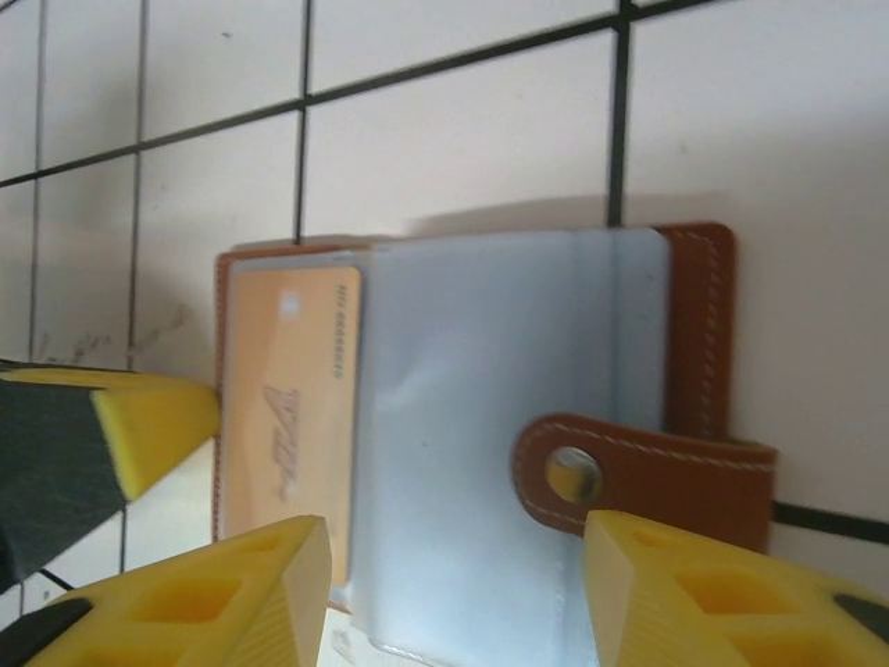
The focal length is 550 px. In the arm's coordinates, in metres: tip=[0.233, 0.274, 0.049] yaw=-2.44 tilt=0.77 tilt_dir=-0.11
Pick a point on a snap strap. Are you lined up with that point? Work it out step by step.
Snap strap: at (611, 480)
Going straight down, the gripper lands at: (516, 514)
Error right in the picture ≈ 0.020 m
Error up in the picture ≈ 0.008 m
Picture right, in the arm's axes = (cos(yaw), sin(yaw)) = (cos(-2.44), sin(-2.44)) = (-0.764, -0.645)
Picture up, in the arm's axes = (-sin(yaw), cos(yaw)) = (0.645, -0.764)
Move = error right × picture right + error up × picture up = 0.020 × (-0.764, -0.645) + 0.008 × (0.645, -0.764) = (-0.010, -0.019) m
New position = tip + move = (0.233, 0.274) + (-0.010, -0.019) = (0.223, 0.255) m
Length of the move = √((-0.010)² + (-0.019)²) = 0.021 m
Lined up (within 0.02 m)? 0.021 ≥ 0.02, so no
